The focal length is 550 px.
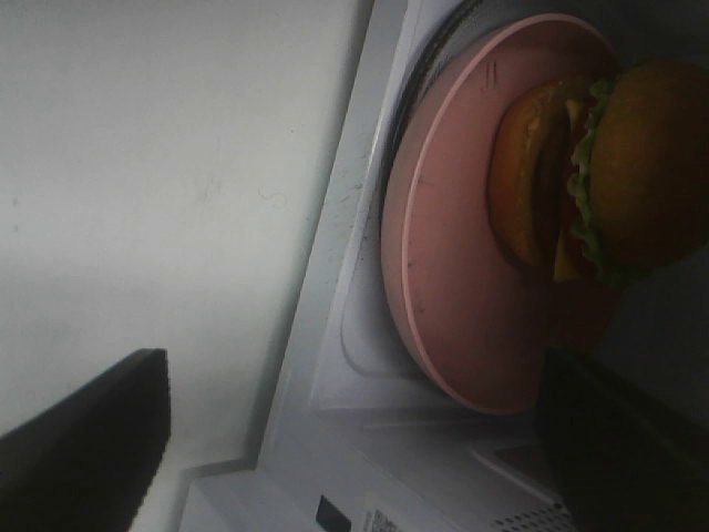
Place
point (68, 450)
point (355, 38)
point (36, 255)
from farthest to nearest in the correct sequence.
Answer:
point (355, 38)
point (36, 255)
point (68, 450)

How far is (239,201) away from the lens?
0.26m

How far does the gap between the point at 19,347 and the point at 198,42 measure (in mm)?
140

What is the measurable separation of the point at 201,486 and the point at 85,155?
0.483ft

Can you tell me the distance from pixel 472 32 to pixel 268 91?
107 millimetres

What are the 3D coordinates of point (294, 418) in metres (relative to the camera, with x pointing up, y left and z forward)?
(-0.071, 0.024, 0.226)

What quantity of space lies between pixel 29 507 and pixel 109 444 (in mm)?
22

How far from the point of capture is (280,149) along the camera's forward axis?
265 mm

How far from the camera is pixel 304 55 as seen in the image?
0.27m

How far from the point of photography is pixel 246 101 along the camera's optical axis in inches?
9.93

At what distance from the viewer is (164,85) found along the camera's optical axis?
0.752 ft

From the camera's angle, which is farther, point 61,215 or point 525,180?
point 525,180

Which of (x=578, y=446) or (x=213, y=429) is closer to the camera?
(x=578, y=446)

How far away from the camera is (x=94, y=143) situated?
0.709 feet

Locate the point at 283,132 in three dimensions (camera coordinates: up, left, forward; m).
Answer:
(0.053, 0.034, 0.265)

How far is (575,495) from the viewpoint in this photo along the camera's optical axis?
10.6 cm

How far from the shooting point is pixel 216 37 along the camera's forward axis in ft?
0.79
